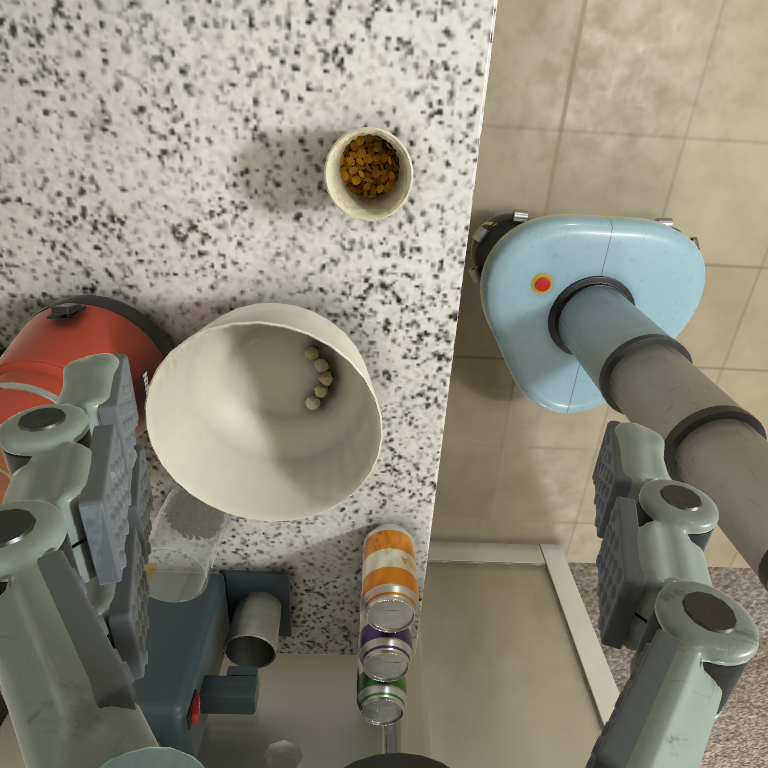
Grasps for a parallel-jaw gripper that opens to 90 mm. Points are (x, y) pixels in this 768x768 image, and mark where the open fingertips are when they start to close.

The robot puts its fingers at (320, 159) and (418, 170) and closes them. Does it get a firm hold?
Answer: Yes

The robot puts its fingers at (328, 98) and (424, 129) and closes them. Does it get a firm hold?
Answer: No

